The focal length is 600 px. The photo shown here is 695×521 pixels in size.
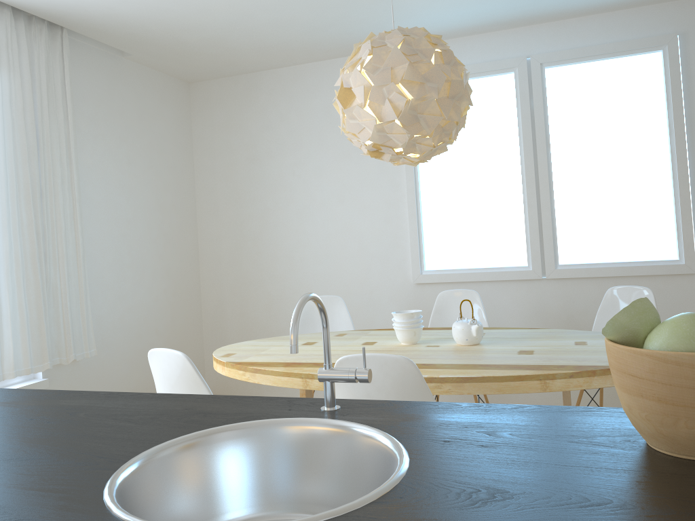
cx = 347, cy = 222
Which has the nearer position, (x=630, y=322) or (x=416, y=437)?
(x=630, y=322)

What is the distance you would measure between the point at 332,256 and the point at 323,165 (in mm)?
730

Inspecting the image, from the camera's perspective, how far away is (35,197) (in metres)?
3.49

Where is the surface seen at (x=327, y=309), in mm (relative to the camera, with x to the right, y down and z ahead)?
(-131, 564, 3920)

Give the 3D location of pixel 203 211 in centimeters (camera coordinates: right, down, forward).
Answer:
(-124, -10, 518)

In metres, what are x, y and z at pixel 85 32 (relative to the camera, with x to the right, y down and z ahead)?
(-1.70, -1.23, 3.89)

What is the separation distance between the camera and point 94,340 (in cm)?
386

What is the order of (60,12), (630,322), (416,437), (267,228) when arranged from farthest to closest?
(267,228) > (60,12) > (416,437) > (630,322)

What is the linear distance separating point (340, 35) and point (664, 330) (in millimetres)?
3816

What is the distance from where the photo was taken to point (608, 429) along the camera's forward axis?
0.88m

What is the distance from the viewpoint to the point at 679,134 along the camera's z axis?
3.92m

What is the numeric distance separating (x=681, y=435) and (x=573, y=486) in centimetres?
16

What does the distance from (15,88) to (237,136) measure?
190cm

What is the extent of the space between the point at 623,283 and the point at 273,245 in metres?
2.64

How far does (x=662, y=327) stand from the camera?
76 centimetres

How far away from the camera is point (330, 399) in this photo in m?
1.07

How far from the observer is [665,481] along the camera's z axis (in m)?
0.69

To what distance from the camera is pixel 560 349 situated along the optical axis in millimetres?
2593

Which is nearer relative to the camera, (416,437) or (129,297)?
(416,437)

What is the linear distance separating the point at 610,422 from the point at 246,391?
4443mm

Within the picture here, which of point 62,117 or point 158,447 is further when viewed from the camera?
point 62,117

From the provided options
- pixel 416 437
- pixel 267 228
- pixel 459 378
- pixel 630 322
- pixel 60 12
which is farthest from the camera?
pixel 267 228

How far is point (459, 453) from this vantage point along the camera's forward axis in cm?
82
